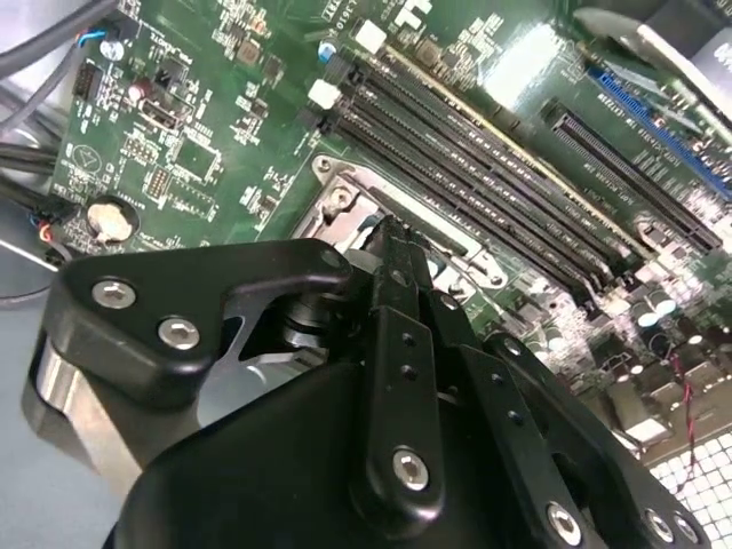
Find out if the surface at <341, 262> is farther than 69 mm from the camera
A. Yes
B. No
A. Yes
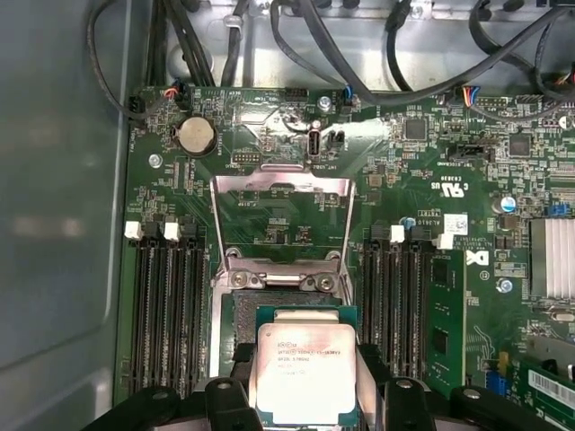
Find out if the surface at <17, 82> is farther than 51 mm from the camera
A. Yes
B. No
A. Yes
